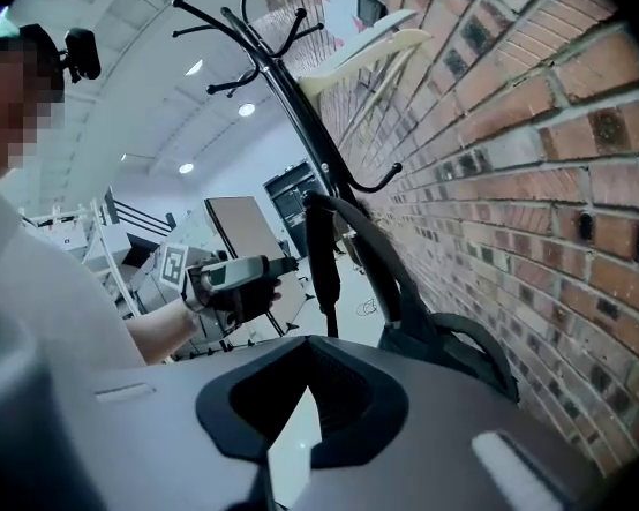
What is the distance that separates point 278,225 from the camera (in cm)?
566.2

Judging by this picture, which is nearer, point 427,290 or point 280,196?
point 427,290

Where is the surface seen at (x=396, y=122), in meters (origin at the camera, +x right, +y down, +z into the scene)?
(0.258, -0.438, 0.470)

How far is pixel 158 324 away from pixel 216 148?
6850mm

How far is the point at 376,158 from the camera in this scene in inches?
33.52

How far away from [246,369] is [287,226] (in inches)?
228.76

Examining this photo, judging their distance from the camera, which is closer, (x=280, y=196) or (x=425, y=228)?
(x=425, y=228)

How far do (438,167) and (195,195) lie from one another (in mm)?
7272

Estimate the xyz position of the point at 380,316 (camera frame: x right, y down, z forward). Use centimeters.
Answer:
(56.9, 57.3, 154.7)

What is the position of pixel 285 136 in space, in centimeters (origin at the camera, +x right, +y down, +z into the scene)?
(-106.3, -380.3, 485.9)

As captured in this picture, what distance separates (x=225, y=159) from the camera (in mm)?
5054

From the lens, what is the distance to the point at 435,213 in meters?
0.557

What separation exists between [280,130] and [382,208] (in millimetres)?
5316

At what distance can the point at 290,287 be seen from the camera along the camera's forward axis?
239.2cm

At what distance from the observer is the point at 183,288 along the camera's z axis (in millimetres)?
196

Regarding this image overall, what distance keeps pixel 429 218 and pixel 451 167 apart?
291mm

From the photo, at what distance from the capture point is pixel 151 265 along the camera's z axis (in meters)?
2.048

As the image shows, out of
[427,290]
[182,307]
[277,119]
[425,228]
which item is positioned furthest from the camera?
[277,119]

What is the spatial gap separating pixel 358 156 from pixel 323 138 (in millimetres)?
1118

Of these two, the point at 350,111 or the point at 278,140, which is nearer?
the point at 350,111

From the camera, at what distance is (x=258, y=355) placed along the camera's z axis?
3.05 inches

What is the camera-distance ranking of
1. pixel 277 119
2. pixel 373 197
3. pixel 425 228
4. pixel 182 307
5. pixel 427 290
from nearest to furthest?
pixel 182 307 < pixel 425 228 < pixel 427 290 < pixel 373 197 < pixel 277 119

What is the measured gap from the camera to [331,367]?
0.082m
